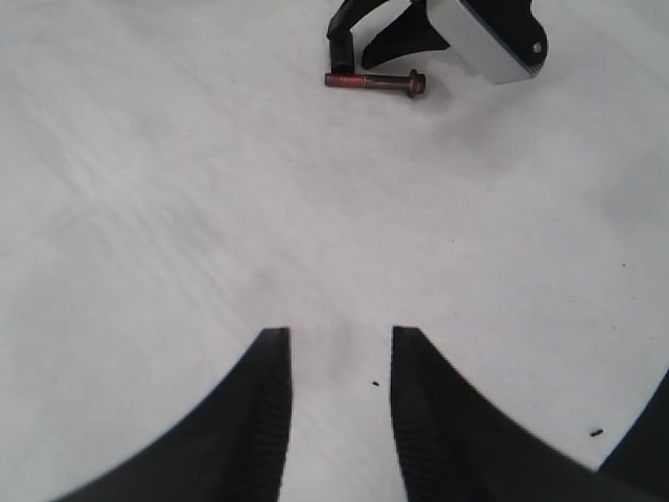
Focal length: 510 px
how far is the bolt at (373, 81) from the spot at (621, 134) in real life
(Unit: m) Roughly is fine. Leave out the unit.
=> 0.20
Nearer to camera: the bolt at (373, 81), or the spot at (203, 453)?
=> spot at (203, 453)
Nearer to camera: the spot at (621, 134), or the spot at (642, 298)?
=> spot at (642, 298)
